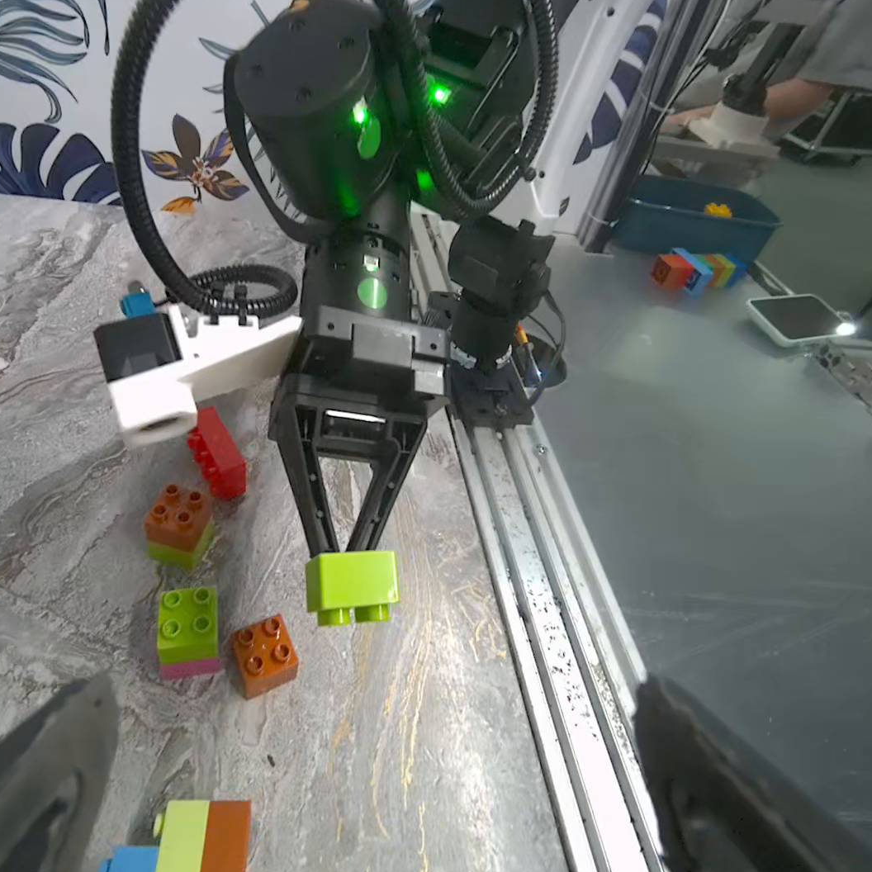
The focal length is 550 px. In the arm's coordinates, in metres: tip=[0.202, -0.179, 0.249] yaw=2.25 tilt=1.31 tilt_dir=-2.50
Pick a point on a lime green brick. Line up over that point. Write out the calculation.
Lime green brick: pixel (353, 584)
Going straight down, the gripper lands: below the image
Error right in the image ≈ 0.006 m
Error up in the image ≈ 0.087 m
Image right, in the arm's axes = (cos(yaw), sin(yaw)) = (cos(2.25), sin(2.25)) = (-0.628, 0.778)
Image up, in the arm's axes = (-sin(yaw), cos(yaw)) = (-0.778, -0.628)
Move = error right · image right + error up · image up = 0.006 · (-0.628, 0.778) + 0.087 · (-0.778, -0.628) = (-0.071, -0.050) m
Target = tip + move = (0.202, -0.179) + (-0.071, -0.050) = (0.131, -0.229) m
Distance to move = √((-0.071)² + (-0.050)²) = 0.087 m
Lined up before the move (within 0.02 m)? 0.087 ≥ 0.02, so no
